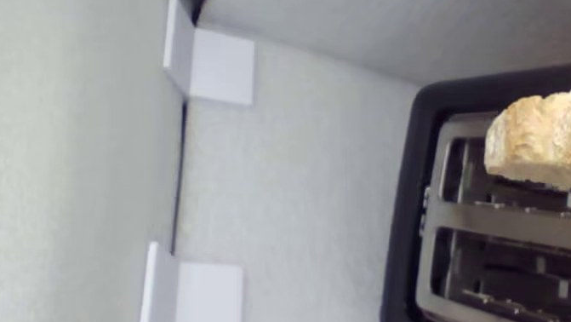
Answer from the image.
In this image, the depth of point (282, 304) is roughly 59.9 centimeters.
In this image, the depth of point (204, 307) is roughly 56.4 centimeters.
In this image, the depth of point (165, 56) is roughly 58.9 centimeters.
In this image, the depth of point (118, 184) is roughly 49.7 centimeters.
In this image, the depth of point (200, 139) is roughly 62.4 centimeters.
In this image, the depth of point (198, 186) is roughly 60.6 centimeters.
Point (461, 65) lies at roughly 71.7 centimeters from the camera.
